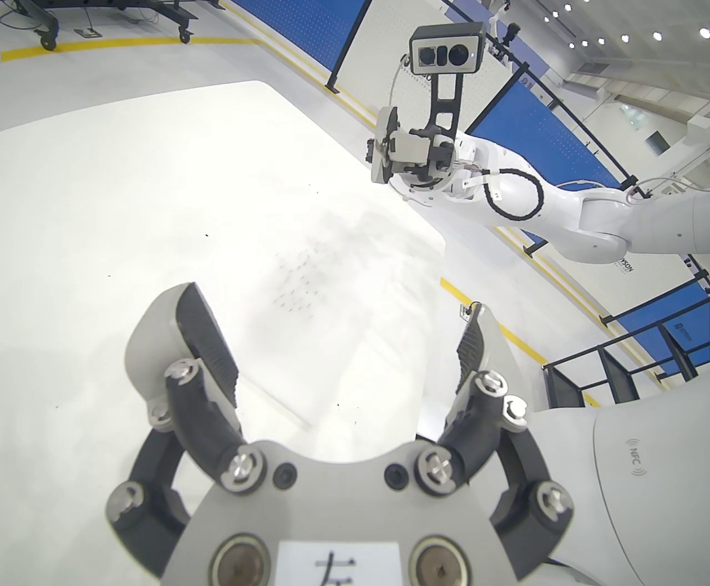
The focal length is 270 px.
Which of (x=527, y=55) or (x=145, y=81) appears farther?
(x=527, y=55)

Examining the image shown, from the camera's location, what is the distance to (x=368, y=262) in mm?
456

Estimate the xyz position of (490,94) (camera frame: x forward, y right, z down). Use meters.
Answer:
(2.441, 1.395, -1.923)

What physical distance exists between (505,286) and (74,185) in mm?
2885

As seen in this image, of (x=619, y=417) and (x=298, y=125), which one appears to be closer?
(x=619, y=417)

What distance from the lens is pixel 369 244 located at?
48.7 cm

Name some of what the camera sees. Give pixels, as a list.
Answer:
- white label (338, 564)

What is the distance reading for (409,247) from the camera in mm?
560

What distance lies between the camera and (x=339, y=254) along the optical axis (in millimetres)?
427

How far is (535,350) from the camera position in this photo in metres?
2.158

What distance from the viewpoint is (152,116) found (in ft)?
1.211

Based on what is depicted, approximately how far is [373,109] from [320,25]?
3.038 feet

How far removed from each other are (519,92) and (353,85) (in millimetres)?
1647

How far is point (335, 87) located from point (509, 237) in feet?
8.922

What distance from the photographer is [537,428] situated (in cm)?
32.2

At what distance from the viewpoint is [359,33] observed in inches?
95.70

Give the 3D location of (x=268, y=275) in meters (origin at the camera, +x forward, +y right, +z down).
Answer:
(0.337, -0.099, -0.023)

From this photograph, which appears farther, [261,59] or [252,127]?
[261,59]
